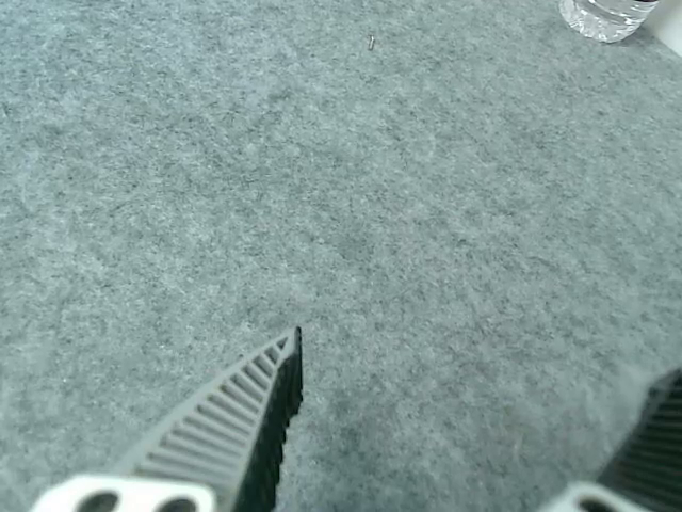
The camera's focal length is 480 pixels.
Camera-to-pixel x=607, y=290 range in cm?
Pixel x=607, y=290 appears at a camera distance of 18.5 cm.
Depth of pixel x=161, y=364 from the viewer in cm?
The z-distance from the camera to pixel x=161, y=364 is 14.2 cm.
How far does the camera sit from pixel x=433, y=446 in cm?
Along the camera's viewing axis, pixel x=433, y=446 is 14.6 cm out.
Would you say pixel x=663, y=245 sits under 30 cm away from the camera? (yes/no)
Yes
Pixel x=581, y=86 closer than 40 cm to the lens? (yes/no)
Yes
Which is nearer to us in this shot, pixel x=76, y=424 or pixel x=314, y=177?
Measured from the camera, the closer of pixel x=76, y=424 and pixel x=314, y=177 is pixel x=76, y=424.
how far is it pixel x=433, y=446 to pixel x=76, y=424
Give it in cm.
The direct distance between pixel x=433, y=446 and pixel x=76, y=424 works out to 10.1 cm.
